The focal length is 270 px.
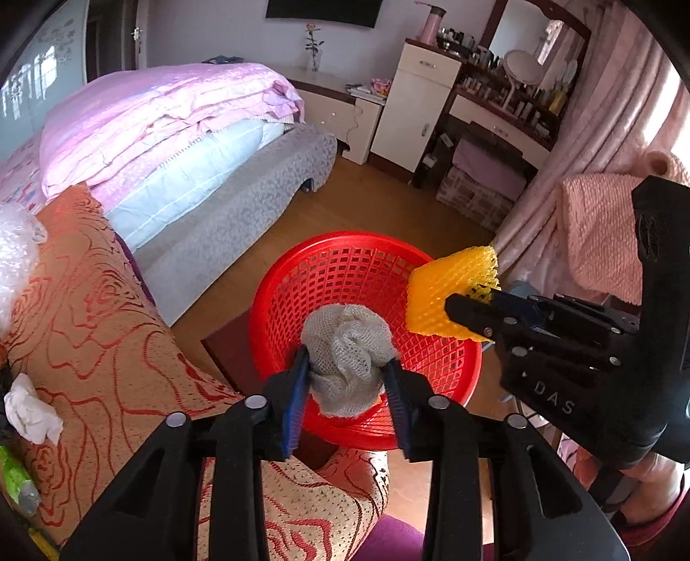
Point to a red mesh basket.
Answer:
[345,237]

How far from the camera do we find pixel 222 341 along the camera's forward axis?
0.35 meters

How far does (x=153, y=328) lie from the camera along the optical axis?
134 mm

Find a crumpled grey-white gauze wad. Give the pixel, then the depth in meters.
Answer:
(349, 341), 0.109 meters

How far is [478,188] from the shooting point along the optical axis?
4.016 ft

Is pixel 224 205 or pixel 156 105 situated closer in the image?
pixel 156 105

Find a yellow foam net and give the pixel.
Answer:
[449,272]

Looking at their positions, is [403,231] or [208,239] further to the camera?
[403,231]

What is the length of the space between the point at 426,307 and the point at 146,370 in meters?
0.18

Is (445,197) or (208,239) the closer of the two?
(208,239)

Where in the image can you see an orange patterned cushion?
(108, 302)

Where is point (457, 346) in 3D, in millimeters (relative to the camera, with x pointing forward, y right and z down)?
(245, 113, 58)

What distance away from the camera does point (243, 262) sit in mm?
878

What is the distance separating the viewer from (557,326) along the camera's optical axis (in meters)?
0.12

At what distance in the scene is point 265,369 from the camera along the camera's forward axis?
0.584 ft

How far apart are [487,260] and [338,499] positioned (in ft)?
0.55

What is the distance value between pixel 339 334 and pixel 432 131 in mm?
1337

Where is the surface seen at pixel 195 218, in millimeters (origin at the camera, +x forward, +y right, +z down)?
(622, -404, -187)

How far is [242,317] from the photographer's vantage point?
1.230ft

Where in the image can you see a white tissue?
(30,414)

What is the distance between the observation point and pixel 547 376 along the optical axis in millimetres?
74

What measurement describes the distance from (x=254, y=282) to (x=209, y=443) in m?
0.83
